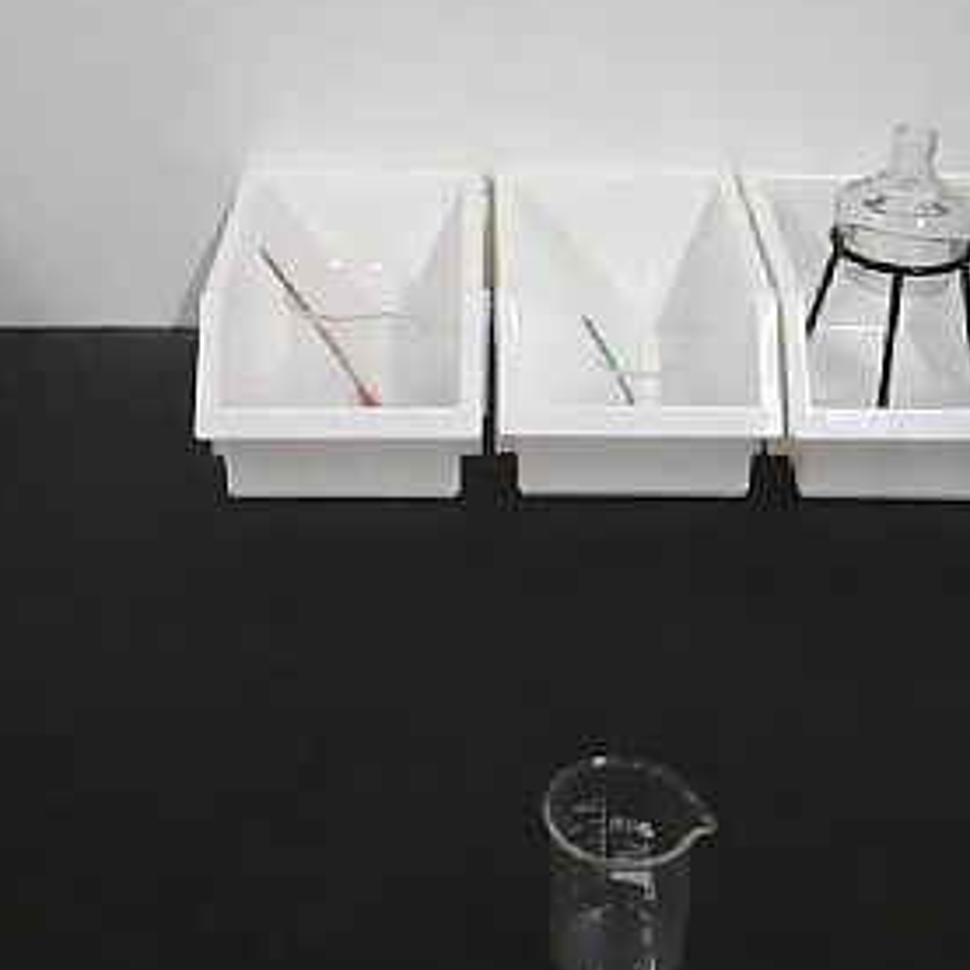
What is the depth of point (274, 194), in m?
1.099
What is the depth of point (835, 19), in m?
1.064
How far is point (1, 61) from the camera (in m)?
1.071
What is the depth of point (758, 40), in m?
1.070
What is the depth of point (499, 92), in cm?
108.9
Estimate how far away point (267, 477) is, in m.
0.951
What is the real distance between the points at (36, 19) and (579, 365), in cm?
40.0
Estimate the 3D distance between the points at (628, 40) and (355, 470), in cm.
32.5
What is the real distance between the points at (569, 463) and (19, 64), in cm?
43.0
